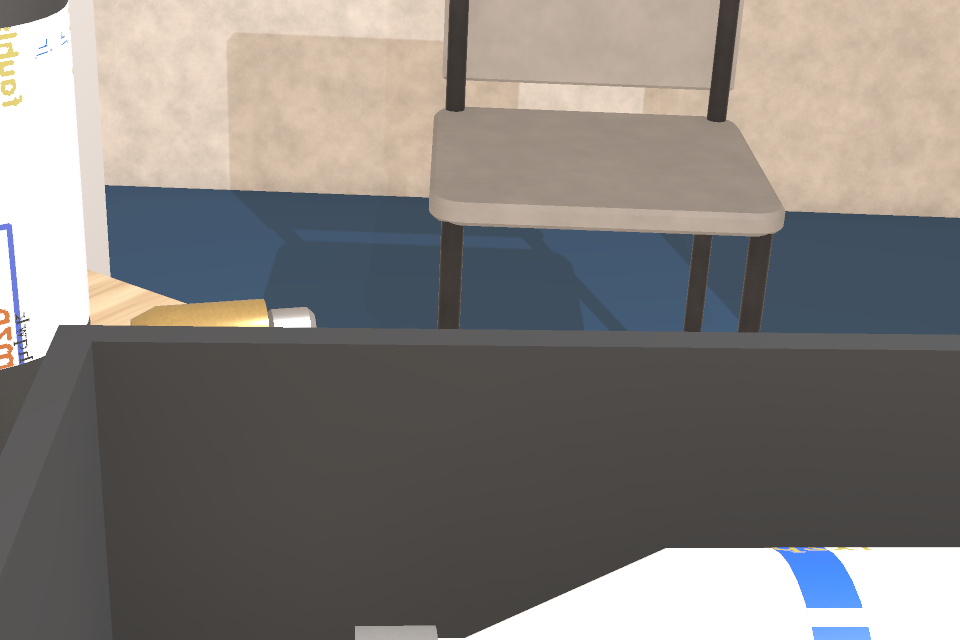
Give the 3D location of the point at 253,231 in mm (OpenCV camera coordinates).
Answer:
(-447, -175, 2936)

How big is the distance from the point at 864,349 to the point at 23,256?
17.8 centimetres

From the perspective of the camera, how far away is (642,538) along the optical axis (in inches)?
11.15

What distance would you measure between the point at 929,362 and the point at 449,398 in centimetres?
8.8

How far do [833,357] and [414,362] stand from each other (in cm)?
7.6

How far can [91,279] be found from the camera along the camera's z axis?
0.476m

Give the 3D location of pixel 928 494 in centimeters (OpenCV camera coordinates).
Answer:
(8.5, 3.3, 28.3)

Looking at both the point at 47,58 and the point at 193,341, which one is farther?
the point at 47,58

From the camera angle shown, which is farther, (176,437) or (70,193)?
(70,193)

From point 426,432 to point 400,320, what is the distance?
231.5 cm

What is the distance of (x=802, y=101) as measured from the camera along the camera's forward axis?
3.083 meters

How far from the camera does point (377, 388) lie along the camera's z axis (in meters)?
0.266

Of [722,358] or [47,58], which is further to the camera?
[47,58]

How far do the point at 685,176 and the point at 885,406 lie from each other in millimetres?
1669

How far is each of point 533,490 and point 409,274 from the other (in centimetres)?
250.1

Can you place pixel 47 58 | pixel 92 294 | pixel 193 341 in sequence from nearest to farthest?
pixel 193 341, pixel 47 58, pixel 92 294

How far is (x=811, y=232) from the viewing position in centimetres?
307.1

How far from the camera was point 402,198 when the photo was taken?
3148 mm

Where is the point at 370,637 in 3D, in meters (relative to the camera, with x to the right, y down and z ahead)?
(-0.017, 0.050, 0.234)

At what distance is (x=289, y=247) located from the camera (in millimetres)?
2867

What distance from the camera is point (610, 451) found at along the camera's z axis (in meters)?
0.275

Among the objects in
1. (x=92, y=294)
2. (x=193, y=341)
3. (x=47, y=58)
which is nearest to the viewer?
(x=193, y=341)

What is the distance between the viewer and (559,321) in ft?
8.556
